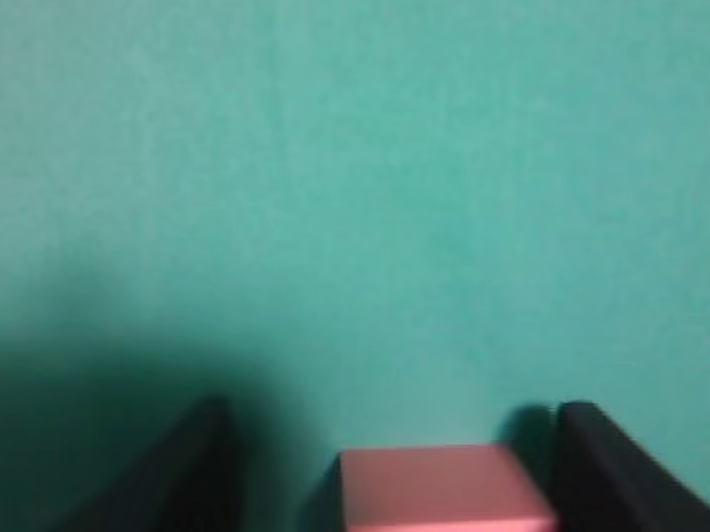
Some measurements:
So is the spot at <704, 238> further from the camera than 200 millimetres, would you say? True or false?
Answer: False
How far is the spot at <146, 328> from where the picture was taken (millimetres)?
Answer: About 133 millimetres.
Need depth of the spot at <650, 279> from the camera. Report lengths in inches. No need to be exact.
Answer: 5 inches or so.
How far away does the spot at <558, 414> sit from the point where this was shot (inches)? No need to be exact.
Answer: It's 4 inches away.
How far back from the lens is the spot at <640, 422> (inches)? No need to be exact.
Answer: The camera is 5 inches from the spot at <640, 422>.
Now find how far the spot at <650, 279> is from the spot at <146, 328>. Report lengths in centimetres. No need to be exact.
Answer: Just about 9 centimetres.
